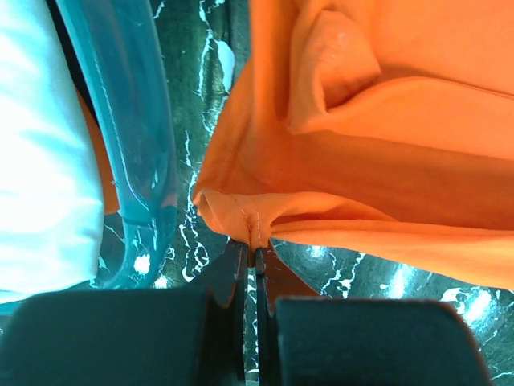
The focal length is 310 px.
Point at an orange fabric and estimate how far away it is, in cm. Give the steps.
Location: (111, 207)
Opposite edges: (89, 109), (113, 212)
Size in pixels = sqrt((113 - 89)^2 + (212 - 109)^2) = 106 px
Actual size: about 6.3 cm
Depth = focal length * actual size / size in pixels = 310 * 6.3 / 106 = 18.4 cm
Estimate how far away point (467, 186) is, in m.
0.191
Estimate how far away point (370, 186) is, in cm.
19.5
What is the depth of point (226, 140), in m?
0.177
